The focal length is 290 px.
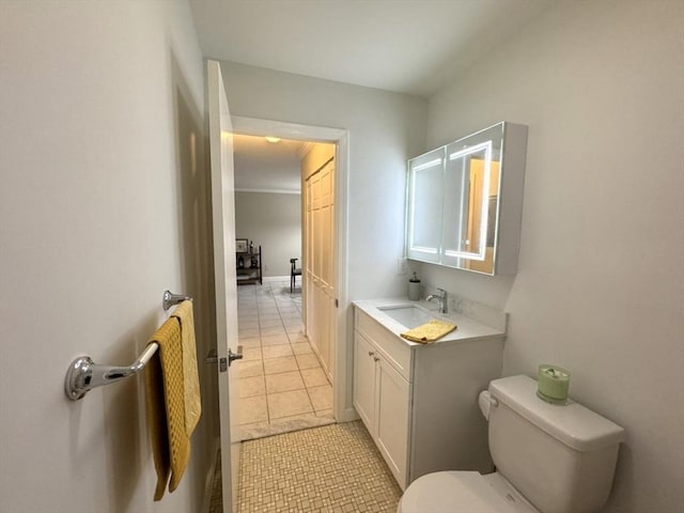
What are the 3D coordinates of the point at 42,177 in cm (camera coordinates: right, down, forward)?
(-41, -11, 40)

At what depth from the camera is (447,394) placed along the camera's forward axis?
4.93 ft

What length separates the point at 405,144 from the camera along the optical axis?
7.10 ft

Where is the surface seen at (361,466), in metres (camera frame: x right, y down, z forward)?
(0.12, 1.29, 1.78)

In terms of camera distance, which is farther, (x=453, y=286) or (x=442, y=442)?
(x=453, y=286)

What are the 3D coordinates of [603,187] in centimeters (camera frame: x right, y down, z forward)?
(102, -27, 113)

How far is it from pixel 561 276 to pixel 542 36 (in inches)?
43.6

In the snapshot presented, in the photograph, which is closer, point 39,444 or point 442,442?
point 39,444

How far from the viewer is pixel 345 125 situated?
6.60ft

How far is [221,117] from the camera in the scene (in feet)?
3.74

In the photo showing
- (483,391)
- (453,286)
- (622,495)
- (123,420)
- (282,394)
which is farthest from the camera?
(282,394)

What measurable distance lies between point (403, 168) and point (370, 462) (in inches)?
78.5

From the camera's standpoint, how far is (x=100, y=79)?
553mm

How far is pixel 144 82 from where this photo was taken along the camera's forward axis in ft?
2.52

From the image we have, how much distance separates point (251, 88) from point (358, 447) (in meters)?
2.43

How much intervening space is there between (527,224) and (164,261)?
5.17 ft

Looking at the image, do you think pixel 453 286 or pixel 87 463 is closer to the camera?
pixel 87 463

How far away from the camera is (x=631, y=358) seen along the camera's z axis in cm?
105

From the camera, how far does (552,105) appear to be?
1313mm

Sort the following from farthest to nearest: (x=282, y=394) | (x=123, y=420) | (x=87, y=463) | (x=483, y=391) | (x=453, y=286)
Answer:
(x=282, y=394)
(x=453, y=286)
(x=483, y=391)
(x=123, y=420)
(x=87, y=463)

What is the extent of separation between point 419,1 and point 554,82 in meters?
0.70

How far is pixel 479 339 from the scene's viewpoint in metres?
1.52

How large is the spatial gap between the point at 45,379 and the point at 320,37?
5.81ft
